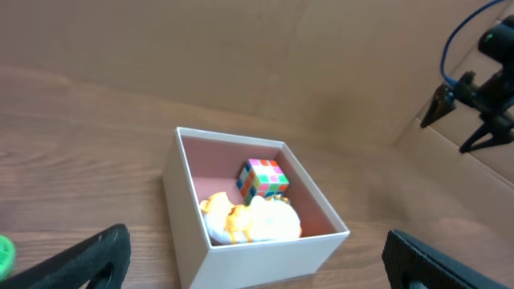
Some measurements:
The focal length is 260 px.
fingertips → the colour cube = 306 mm.
